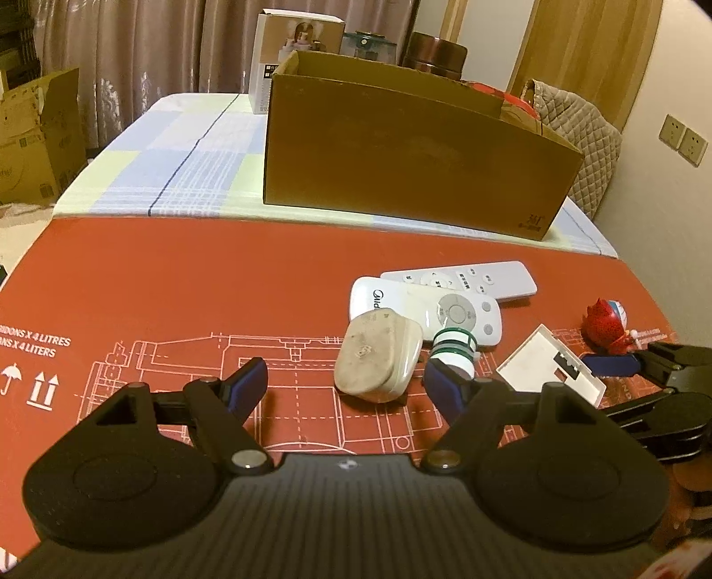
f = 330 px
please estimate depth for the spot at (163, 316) About 20.1 cm.
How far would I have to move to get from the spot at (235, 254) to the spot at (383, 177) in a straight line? About 15.1 cm.
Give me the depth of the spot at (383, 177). About 30.0 cm.
